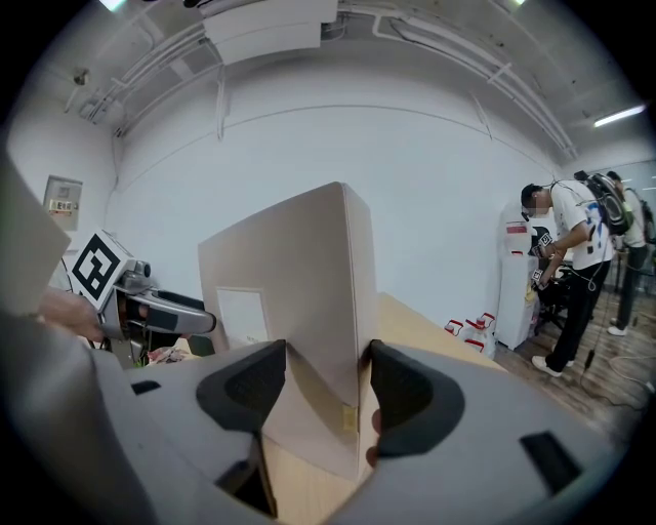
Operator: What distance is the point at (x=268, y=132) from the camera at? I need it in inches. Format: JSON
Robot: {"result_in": 32.0}
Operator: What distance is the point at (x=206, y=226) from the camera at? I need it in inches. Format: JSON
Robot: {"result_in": 33.3}
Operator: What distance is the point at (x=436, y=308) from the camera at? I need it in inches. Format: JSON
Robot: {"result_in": 36.6}
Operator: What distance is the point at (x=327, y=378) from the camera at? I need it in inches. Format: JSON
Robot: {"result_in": 3.5}
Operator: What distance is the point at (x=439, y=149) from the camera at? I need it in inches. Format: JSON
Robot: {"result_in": 33.5}
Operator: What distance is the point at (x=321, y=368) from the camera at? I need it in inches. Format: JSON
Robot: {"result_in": 3.6}
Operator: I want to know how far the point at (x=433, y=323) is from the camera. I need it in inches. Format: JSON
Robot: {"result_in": 18.0}
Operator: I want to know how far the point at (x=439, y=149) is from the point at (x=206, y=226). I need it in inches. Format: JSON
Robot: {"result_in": 68.4}
